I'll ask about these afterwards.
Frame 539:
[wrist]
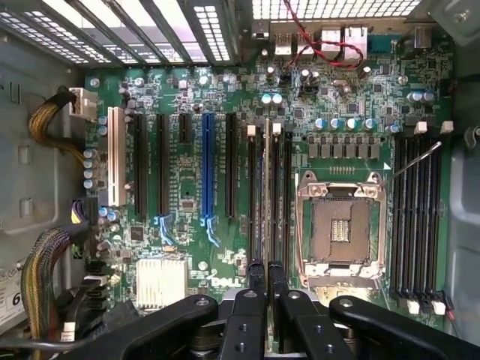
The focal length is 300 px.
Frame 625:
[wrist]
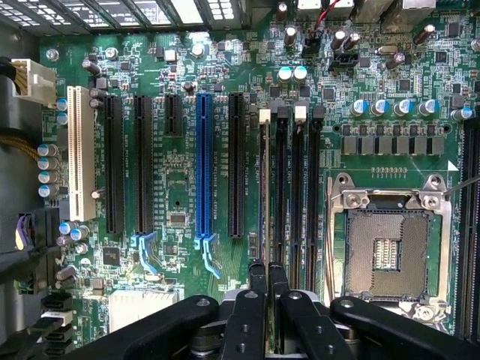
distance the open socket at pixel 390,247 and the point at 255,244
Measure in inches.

3.4

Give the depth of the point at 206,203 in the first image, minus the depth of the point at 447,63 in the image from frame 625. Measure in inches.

3.2

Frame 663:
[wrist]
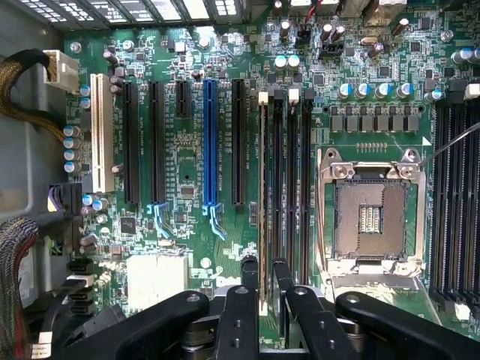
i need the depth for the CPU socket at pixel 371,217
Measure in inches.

8.4

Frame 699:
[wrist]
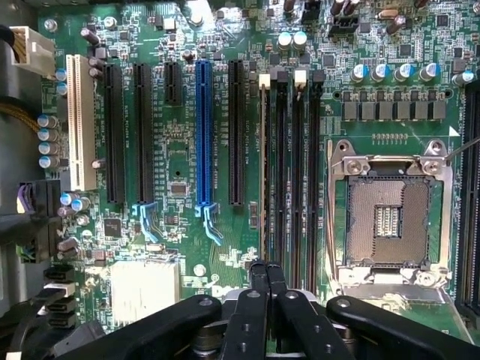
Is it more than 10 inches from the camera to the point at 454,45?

No.

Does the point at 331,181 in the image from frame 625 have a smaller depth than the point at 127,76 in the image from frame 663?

Yes.

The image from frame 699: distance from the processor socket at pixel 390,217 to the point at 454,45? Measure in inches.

4.4

